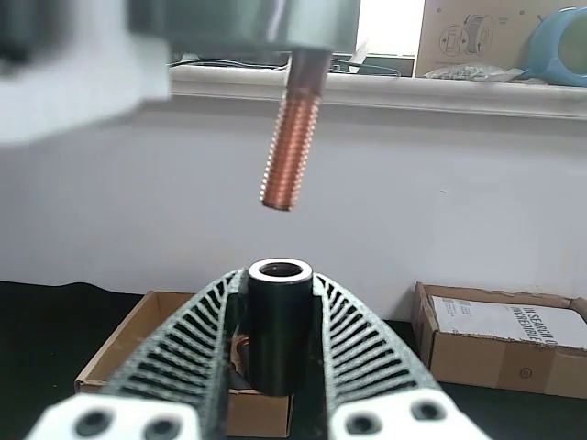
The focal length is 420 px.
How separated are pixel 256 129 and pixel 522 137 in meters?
0.27

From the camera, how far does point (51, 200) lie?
19.60 inches

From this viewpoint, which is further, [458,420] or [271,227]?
[271,227]

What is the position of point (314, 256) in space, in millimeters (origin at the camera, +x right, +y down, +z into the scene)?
(28, 48, 483)

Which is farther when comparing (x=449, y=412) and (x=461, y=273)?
(x=461, y=273)

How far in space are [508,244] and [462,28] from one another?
0.747 feet

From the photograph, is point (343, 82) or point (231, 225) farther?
point (231, 225)

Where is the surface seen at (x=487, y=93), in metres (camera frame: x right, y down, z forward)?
(0.186, -0.113, 0.394)

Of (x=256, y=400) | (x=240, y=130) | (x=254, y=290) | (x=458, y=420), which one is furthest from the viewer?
(x=240, y=130)

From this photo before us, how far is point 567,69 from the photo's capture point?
0.39m

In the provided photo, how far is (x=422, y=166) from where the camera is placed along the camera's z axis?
43.9 centimetres

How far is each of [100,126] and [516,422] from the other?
1.626ft

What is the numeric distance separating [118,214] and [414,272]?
34.9 cm

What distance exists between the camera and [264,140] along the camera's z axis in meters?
0.45

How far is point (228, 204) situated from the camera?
47.9 cm

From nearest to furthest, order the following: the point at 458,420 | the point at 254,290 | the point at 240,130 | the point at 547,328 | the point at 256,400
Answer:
the point at 458,420
the point at 254,290
the point at 256,400
the point at 547,328
the point at 240,130

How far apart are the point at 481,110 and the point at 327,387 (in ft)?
1.26

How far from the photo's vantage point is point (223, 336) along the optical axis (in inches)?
4.01

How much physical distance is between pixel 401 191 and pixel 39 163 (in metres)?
0.41

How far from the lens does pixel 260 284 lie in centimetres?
11.6

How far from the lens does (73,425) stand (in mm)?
71

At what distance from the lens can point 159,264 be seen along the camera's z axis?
0.51 m

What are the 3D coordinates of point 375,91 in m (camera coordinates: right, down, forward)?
(0.083, -0.120, 0.406)
